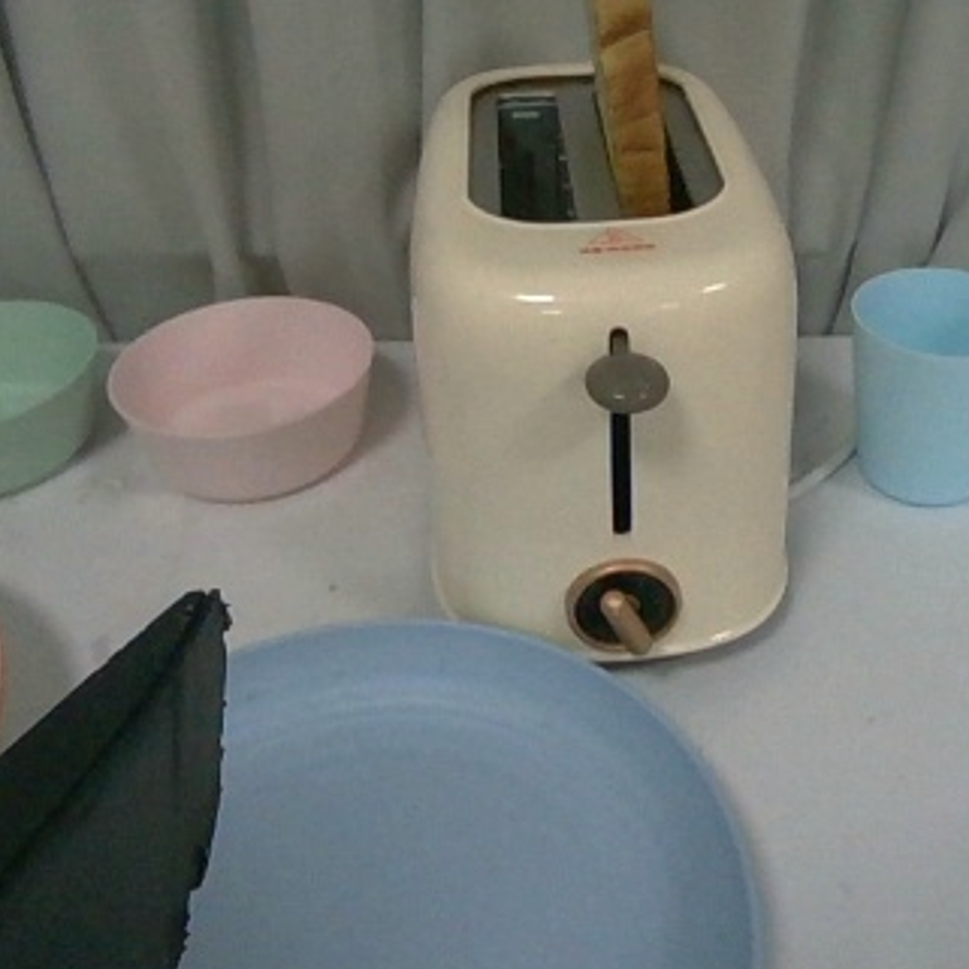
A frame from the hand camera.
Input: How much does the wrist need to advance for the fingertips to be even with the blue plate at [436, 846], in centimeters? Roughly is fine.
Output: Around 17 centimetres
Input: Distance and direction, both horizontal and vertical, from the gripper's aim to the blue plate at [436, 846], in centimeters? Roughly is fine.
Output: 5 centimetres left, 26 centimetres down
